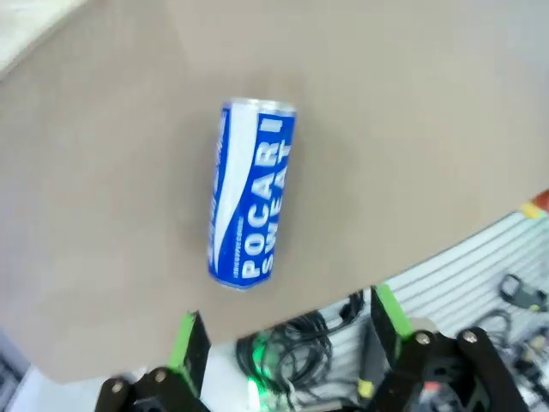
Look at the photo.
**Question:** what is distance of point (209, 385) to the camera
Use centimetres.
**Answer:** 41.1 cm

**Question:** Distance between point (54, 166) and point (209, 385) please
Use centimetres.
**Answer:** 36.1 cm

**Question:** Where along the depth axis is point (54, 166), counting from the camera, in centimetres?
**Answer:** 23.4 cm

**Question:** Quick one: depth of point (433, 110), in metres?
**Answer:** 0.252 m

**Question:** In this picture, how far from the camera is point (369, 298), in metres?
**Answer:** 0.469 m

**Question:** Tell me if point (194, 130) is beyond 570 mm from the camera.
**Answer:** no

